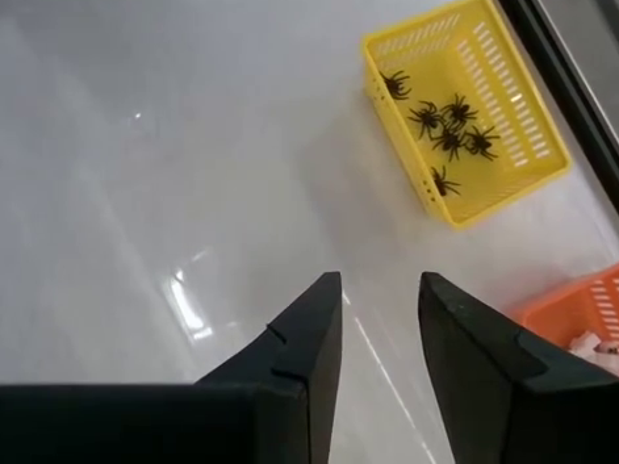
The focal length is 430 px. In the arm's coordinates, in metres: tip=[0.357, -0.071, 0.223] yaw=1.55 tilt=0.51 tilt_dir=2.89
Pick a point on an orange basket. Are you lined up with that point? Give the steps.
Orange basket: pixel (602, 325)
Spot straight below the gripper: (325, 291)
Offset right in the picture ≈ 0.241 m
Offset up in the picture ≈ -0.029 m
Picture right, in the arm's axes = (cos(yaw), sin(yaw)) = (cos(1.55), sin(1.55)) = (0.021, 1.000)
Picture up, in the arm's axes = (-sin(yaw), cos(yaw)) = (-1.000, 0.021)
Move = offset right · picture right + offset up · picture up = 0.241 · (0.021, 1.000) + (-0.029) · (-1.000, 0.021) = (0.034, 0.240) m
Goal = tip + move = (0.357, -0.071) + (0.034, 0.240) = (0.391, 0.169) m
Distance to move = √(0.034² + 0.240²) = 0.242 m
Lined up (within 0.02 m)? 0.242 ≥ 0.02, so no
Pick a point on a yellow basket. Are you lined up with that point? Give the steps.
Yellow basket: pixel (477, 103)
Spot straight below the gripper: (325, 291)
Offset right in the picture ≈ 0.129 m
Offset up in the picture ≈ 0.161 m
Picture right, in the arm's axes = (cos(yaw), sin(yaw)) = (cos(1.55), sin(1.55)) = (0.021, 1.000)
Picture up, in the arm's axes = (-sin(yaw), cos(yaw)) = (-1.000, 0.021)
Move = offset right · picture right + offset up · picture up = 0.129 · (0.021, 1.000) + 0.161 · (-1.000, 0.021) = (-0.158, 0.132) m
Goal = tip + move = (0.357, -0.071) + (-0.158, 0.132) = (0.199, 0.061) m
Distance to move = √((-0.158)² + 0.132²) = 0.206 m
Lined up (within 0.02 m)? 0.206 ≥ 0.02, so no
